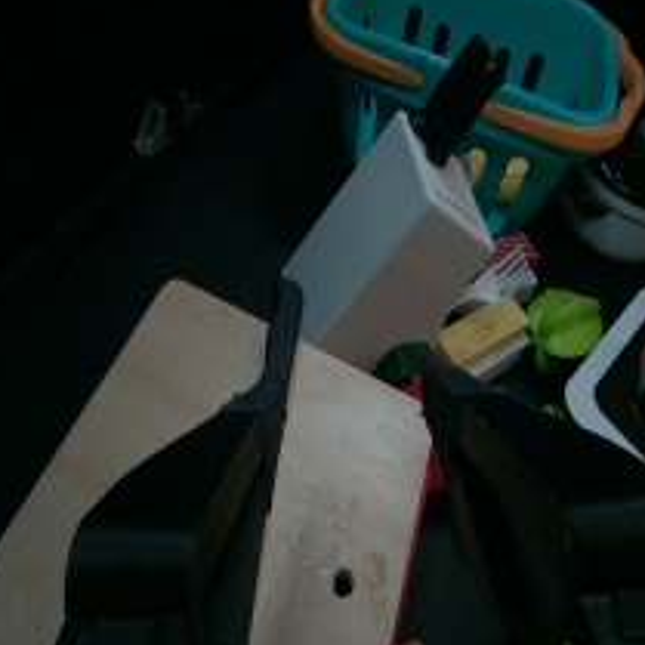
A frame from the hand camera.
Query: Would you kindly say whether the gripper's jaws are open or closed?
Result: They are open
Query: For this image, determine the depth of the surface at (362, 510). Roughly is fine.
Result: ~0.21m
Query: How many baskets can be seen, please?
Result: Just one
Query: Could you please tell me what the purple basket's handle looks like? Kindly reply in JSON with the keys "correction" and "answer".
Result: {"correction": "The basket is teal, not purple.", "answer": "Its handle is orange."}
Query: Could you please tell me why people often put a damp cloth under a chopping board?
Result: A damp cloth helps keep the board from sliding around while you chop.
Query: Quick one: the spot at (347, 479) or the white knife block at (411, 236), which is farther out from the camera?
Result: the white knife block
